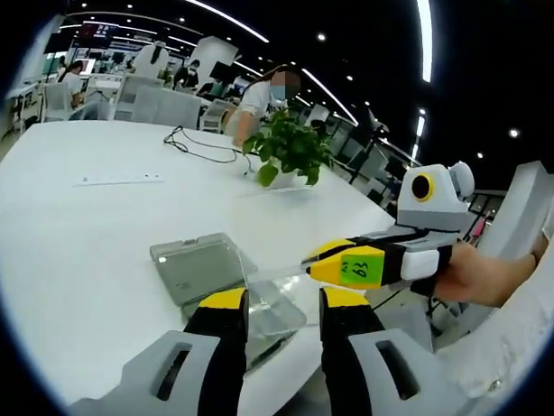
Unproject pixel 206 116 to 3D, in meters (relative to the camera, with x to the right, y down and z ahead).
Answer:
(-1.031, -1.310, 2.387)

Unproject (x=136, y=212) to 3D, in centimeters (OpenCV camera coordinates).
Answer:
(-30.3, 1.1, 32.9)

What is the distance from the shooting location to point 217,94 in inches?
119.17

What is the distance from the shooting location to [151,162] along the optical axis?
1.661 ft

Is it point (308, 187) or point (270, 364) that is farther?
point (308, 187)

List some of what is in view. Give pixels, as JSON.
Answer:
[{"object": "divider", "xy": [278, 274]}]

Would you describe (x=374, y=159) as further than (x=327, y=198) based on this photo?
Yes

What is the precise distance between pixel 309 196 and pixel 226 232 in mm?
570

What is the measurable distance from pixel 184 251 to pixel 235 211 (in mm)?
235

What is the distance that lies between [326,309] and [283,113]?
73.7 centimetres

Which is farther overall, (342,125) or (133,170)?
(342,125)

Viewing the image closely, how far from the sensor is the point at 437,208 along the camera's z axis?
0.418 ft

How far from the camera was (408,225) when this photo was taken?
0.164m

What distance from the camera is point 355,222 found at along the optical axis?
90.0 cm

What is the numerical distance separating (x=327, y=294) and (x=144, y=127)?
3.400 ft

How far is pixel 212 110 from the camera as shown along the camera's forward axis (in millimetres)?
2404

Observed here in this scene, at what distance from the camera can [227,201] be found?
54.0 cm

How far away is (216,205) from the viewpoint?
19.72 inches
